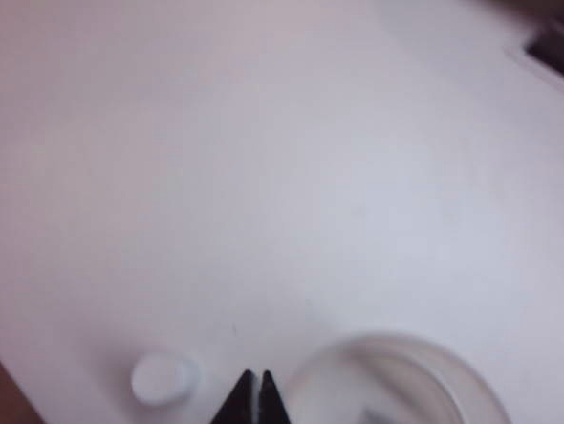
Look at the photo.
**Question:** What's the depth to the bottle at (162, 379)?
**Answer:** The depth is 35.2 cm.

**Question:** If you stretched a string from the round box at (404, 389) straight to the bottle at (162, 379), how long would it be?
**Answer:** Best guess: 19.0 cm.

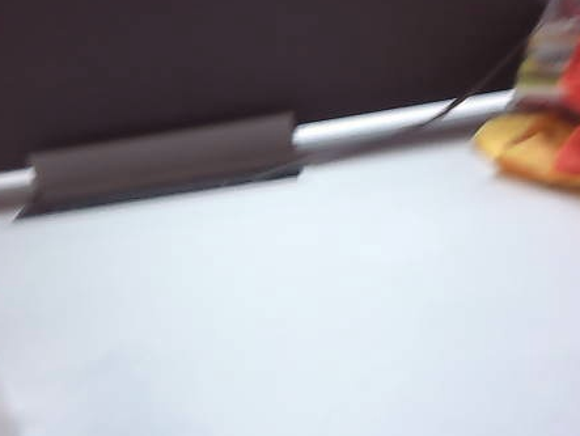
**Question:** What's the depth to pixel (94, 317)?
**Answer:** The depth is 51.9 cm.

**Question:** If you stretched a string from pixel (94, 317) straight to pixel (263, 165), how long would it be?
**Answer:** Best guess: 32.4 cm.

